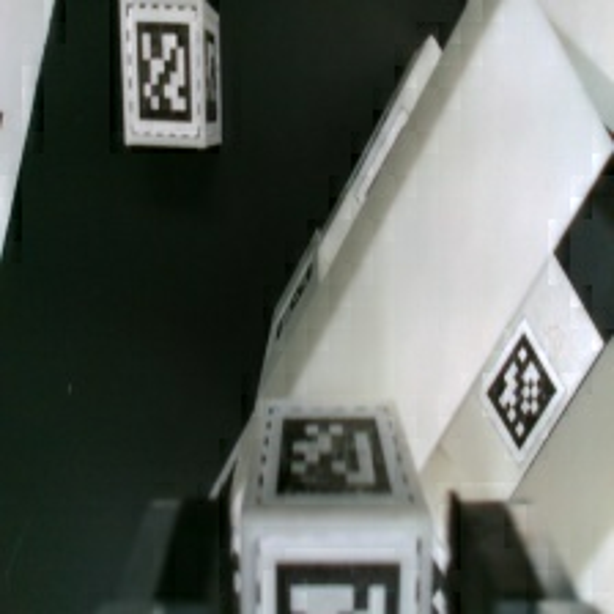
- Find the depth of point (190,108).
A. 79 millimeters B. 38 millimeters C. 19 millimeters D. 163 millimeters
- D
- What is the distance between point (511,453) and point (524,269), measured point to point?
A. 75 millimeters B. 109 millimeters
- B
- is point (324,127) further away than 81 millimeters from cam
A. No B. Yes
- B
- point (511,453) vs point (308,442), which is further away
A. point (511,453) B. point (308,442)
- A
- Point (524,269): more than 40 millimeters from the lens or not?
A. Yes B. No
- A
